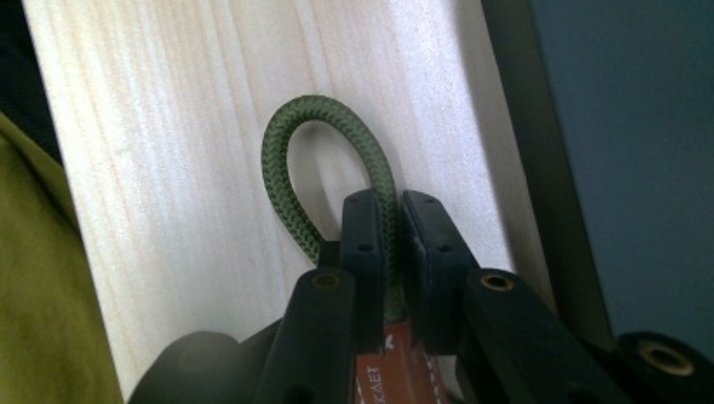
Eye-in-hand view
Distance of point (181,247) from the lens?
Approximately 11.5 centimeters.

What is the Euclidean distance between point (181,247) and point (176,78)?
Approximately 5.1 centimeters.

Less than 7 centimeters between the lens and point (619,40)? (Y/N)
N.

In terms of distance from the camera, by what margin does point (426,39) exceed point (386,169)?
Approximately 2.0 centimeters.

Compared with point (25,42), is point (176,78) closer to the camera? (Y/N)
Y.

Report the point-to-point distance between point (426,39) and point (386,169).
Approximately 4.6 centimeters.

